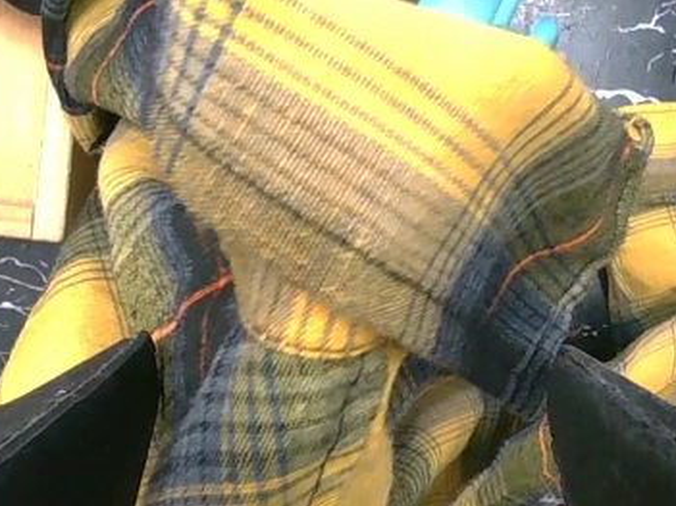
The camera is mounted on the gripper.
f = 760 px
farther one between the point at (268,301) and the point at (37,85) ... The point at (37,85).
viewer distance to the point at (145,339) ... 14.6 cm.
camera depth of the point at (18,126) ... 43.6 cm.
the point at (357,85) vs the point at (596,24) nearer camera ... The point at (357,85).
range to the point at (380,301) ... 11.1 cm.
